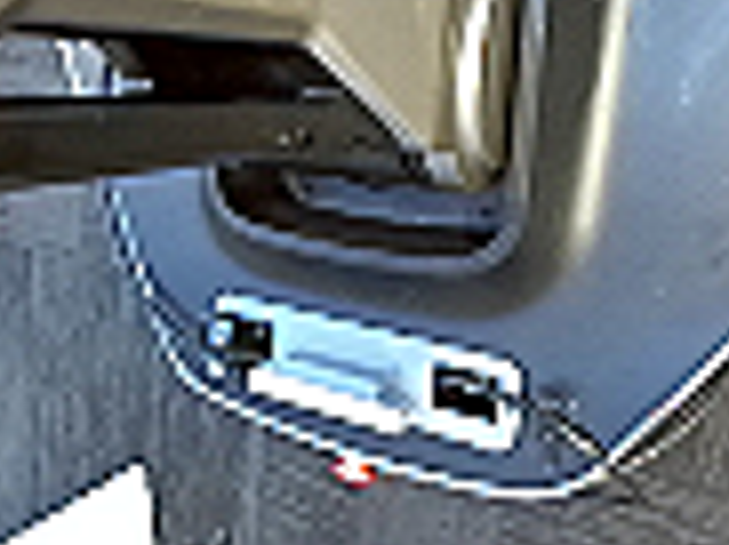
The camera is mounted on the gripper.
The z-distance from the camera to the spot at pixel (x=308, y=412) is 46.8 centimeters.
The camera sees the spot at pixel (x=668, y=236) at a depth of 36.3 centimeters.
Of the two, the spot at pixel (x=172, y=404) and the spot at pixel (x=676, y=236), the farther is the spot at pixel (x=172, y=404).
Relative to the camera, the spot at pixel (x=28, y=300) sits at a depth of 108.2 centimeters.
From the lens, the spot at pixel (x=364, y=60) is about 27.5 centimeters away.
The direct distance between the spot at pixel (x=28, y=300) and the spot at pixel (x=532, y=428) works out to 92.1 centimeters.
The spot at pixel (x=532, y=428) has a depth from the camera of 40.8 centimeters.
